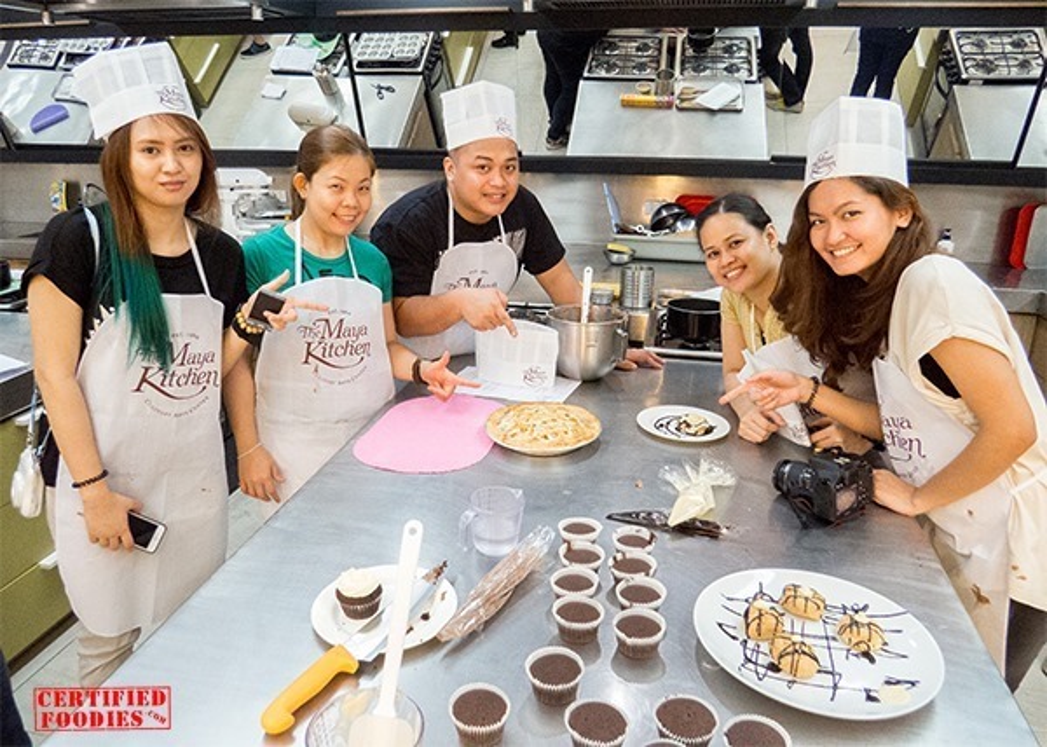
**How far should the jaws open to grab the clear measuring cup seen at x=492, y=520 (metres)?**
Approx. 0.10 meters

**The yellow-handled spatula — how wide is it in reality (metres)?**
Approx. 0.04 meters

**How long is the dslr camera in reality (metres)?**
Approx. 0.15 meters

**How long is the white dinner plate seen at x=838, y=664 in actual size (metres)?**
Approx. 0.31 meters

